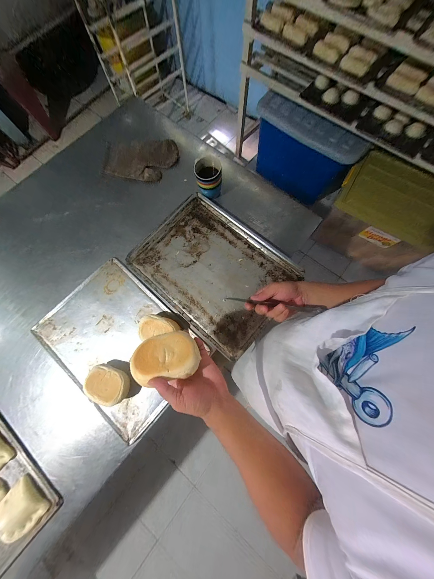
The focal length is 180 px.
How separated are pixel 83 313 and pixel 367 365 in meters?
0.70

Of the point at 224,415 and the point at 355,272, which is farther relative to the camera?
the point at 355,272

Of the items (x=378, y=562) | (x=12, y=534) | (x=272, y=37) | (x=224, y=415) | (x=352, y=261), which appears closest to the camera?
(x=378, y=562)

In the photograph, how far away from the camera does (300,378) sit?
268mm

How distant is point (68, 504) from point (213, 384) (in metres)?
0.55

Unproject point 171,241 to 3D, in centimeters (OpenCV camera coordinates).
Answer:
(-15.1, -15.9, 60.5)

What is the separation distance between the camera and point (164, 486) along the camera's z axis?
1.07 m

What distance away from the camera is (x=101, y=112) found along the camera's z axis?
1926mm

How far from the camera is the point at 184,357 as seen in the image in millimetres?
315

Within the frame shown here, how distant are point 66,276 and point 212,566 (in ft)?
5.43

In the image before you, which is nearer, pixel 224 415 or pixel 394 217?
pixel 224 415

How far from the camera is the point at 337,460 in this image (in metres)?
0.18

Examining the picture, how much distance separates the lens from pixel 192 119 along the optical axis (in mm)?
1854

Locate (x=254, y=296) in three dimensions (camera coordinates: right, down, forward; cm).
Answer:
(8.1, 1.5, 39.7)

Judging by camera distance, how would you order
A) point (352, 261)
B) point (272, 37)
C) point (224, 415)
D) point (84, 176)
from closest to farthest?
1. point (224, 415)
2. point (84, 176)
3. point (272, 37)
4. point (352, 261)

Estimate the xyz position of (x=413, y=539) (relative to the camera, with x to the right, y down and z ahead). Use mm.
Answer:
(132, 168, 124)

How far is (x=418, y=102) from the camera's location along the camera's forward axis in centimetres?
84.7

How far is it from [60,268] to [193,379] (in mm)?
602

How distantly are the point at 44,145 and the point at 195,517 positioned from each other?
314.9cm

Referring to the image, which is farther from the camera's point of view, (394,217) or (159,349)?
(394,217)

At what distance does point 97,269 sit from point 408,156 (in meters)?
1.57

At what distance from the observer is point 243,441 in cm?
29.0

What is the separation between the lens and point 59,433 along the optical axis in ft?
1.66
